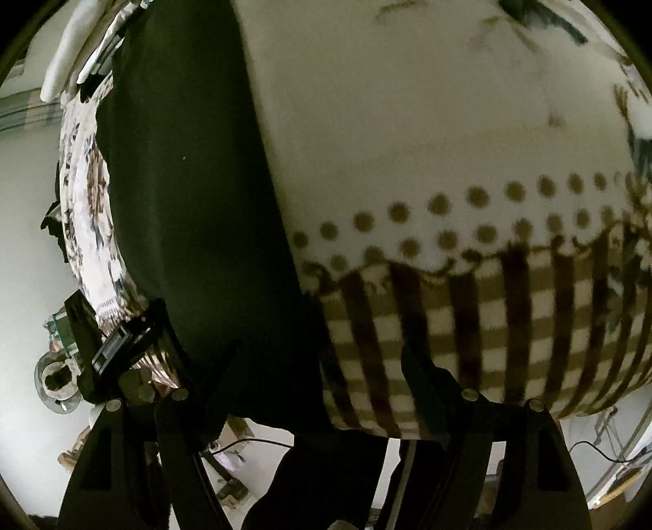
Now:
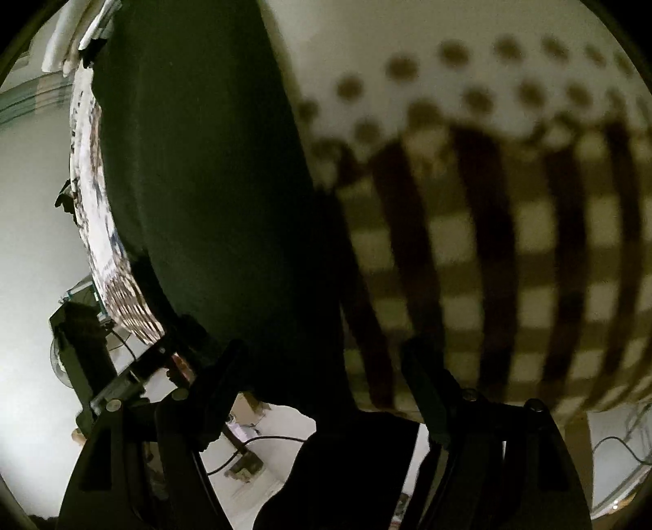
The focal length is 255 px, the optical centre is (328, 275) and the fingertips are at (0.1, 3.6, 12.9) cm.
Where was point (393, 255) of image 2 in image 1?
[352, 335]
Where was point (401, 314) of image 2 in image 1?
[357, 370]
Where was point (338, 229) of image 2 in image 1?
[318, 317]
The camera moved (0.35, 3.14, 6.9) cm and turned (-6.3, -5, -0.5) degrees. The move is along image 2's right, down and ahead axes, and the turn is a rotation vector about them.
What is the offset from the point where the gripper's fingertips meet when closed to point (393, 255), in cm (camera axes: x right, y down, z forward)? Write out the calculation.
In image 1: (352, 335)
Lens distortion: small
Corrected for the turn = (352, 335) rotated by (6.3, 5, 0.5) degrees = (374, 307)
Shift in y = 307 - 255 = 52 px
Pixels from centre = 307 - 275 = 32 px
Depth = (focal length * move down - pixels from centre * move ahead) / shift = (255 * 3.14 - 32 * 6.9) / 52 = (800.7 - 220.8) / 52 = 579.9 / 52 = 11.2 cm
Right of the camera = (x - centre x) * depth / focal length = (393 - 328) * 11.2 / 255 = 2.9 cm
Down from the camera = (y - centre y) * depth / focal length = (255 - 275) * 11.2 / 255 = -0.9 cm
From the fingertips = (right, down, depth) - fingertips = (2.9, -0.9, 11.2) - (0.1, 3.6, 12.9) = (2.8, -4.5, -1.7) cm
Between the fingers? no
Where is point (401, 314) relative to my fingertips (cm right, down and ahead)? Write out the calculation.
In image 1: (357, 370)
Lens distortion: too large to triangulate
Estimated depth ≈ 12.0 cm
Right of the camera = (x - centre x) * depth / focal length = (401 - 328) * 12.0 / 255 = 3.4 cm
Down from the camera = (y - centre y) * depth / focal length = (314 - 275) * 12.0 / 255 = 1.8 cm
From the fingertips = (right, down, depth) - fingertips = (3.4, 1.8, 12.0) - (0.1, 3.6, 12.9) = (3.3, -1.8, -0.9) cm
Between the fingers? no
